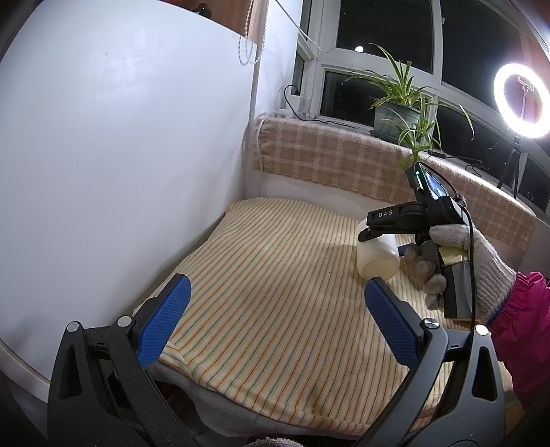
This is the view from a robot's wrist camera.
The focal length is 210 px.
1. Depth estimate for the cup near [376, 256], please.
292 mm.
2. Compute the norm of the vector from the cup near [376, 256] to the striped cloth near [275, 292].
161 mm.
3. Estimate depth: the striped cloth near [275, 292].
277 mm.
